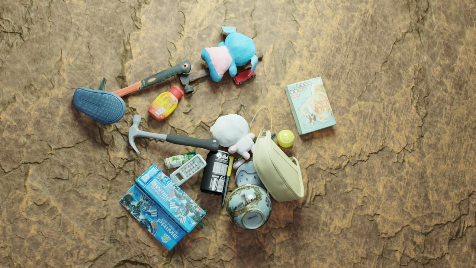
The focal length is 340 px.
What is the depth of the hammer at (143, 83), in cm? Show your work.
Edge pixels: (99, 89), (190, 69)
Actual span across the view: about 32.1 cm
Apparent span = sqrt((190 - 99)^2 + (89 - 69)^2) = 93 px
Depth = focal length * actual span / apparent span = 340 * 32.1 / 93 = 117.4 cm
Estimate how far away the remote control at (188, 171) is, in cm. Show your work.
Edge pixels: (173, 181), (203, 158)
Actual span across the view: about 12.6 cm
Apparent span = sqrt((203 - 173)^2 + (181 - 158)^2) = 38 px
Depth = focal length * actual span / apparent span = 340 * 12.6 / 38 = 112.7 cm
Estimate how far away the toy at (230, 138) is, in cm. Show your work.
Edge pixels: (216, 119), (253, 150)
Actual span across the view: about 16.6 cm
Apparent span = sqrt((253 - 216)^2 + (150 - 119)^2) = 48 px
Depth = focal length * actual span / apparent span = 340 * 16.6 / 48 = 117.6 cm
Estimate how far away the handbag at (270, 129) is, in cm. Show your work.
Edge pixels: (265, 106), (251, 152)
Actual span across the view: about 17.8 cm
Apparent span = sqrt((265 - 251)^2 + (152 - 106)^2) = 48 px
Depth = focal length * actual span / apparent span = 340 * 17.8 / 48 = 126.1 cm
